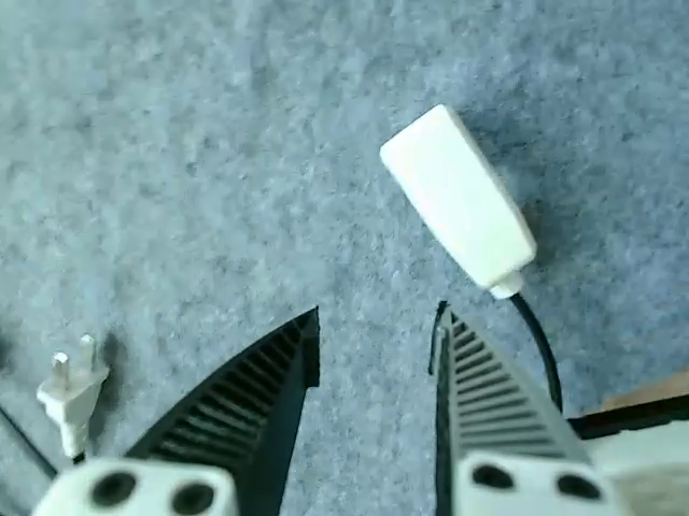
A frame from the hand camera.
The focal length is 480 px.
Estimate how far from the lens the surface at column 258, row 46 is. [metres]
0.157 metres
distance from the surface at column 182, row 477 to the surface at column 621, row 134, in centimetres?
14.5 centimetres
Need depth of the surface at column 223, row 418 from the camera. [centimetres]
9.1 centimetres
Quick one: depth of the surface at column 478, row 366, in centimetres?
10.4 centimetres
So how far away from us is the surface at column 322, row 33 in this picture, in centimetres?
15.3 centimetres
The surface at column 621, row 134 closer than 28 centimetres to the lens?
yes
